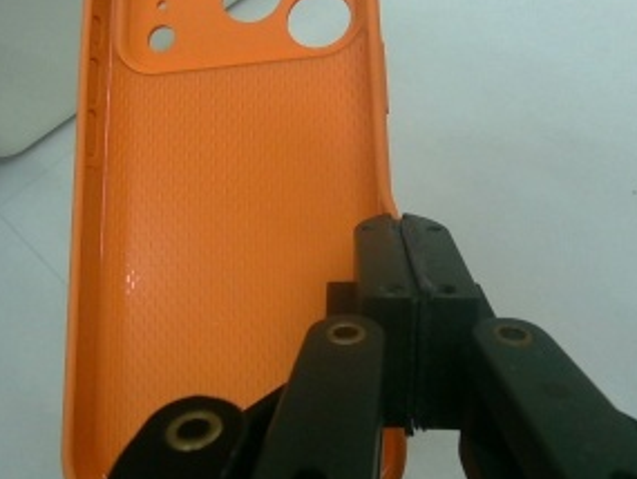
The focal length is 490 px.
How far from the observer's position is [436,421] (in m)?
0.076

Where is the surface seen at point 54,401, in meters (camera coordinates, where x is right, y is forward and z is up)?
(-0.122, 0.234, -0.075)

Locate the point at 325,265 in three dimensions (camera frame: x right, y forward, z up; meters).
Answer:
(0.002, 0.130, -0.007)

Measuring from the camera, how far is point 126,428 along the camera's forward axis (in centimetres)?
13.3

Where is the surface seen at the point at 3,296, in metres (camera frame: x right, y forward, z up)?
(-0.169, 0.272, -0.031)

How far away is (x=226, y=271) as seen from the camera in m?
0.138

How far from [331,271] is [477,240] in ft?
0.427

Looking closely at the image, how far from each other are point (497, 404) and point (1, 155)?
1.141 feet

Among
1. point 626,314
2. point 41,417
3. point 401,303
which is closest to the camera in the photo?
point 401,303

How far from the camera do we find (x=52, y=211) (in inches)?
11.74

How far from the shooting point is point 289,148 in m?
0.143

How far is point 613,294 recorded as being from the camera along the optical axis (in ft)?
0.682

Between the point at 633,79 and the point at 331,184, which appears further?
the point at 633,79

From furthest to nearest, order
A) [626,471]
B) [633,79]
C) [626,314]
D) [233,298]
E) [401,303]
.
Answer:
[633,79] > [626,314] > [233,298] > [401,303] > [626,471]

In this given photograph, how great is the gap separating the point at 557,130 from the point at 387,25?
14.4 centimetres

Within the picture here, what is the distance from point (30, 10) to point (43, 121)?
0.069 meters

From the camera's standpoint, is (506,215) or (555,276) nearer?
(555,276)

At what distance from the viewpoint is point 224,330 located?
0.437 ft

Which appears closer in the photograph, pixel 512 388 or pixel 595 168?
pixel 512 388

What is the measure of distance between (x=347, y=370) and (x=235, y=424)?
1.5cm

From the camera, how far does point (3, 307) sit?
268 mm

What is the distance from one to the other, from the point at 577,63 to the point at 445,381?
0.282 m

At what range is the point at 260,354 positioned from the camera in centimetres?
12.8
